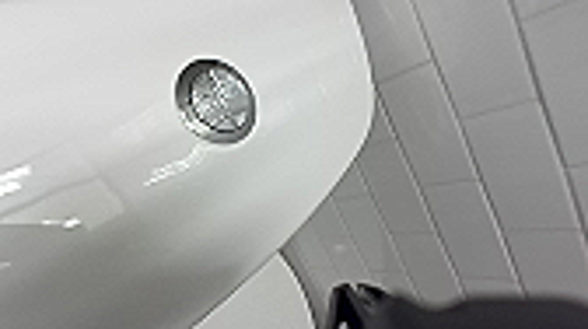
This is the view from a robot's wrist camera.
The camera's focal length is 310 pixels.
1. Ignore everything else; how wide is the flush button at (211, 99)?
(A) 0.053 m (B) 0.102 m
(A)
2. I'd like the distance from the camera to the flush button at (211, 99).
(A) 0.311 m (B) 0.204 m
(B)
